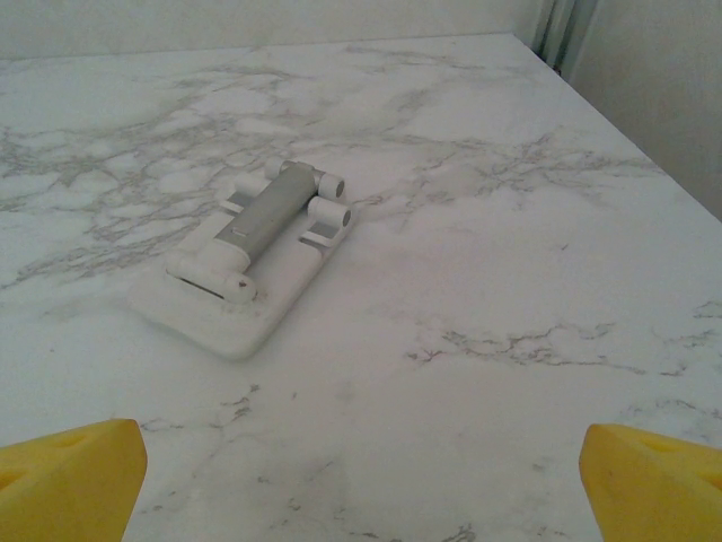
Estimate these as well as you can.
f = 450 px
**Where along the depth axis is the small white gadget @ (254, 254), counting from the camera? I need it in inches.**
7.8

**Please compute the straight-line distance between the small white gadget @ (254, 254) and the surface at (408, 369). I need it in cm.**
8.4

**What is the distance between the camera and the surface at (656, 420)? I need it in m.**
0.172

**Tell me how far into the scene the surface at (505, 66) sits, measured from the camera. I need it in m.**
0.390

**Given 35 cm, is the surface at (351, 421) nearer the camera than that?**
yes

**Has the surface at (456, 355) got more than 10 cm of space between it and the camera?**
yes

